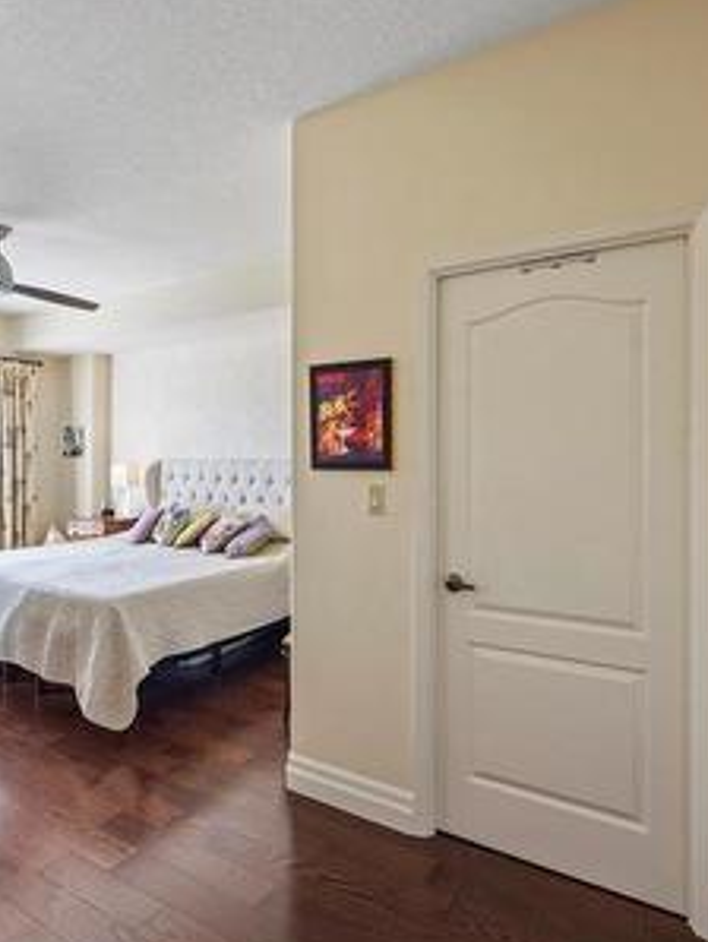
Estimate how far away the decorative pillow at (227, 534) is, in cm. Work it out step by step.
Edge pixels: (202, 552), (241, 515)
True size ≈ 38.1 cm
Apparent size = √((241 - 202)² + (552 - 515)²) = 54 px
Focal length ≈ 630 px
Depth = focal length × true size / apparent size = 630 × 38.1 / 54 = 444.5 cm
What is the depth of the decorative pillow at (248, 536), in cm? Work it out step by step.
Edge pixels: (229, 558), (272, 522)
True size ≈ 38.9 cm
Apparent size = √((272 - 229)² + (558 - 522)²) = 56 px
Depth = focal length × true size / apparent size = 630 × 38.9 / 56 = 437.6 cm
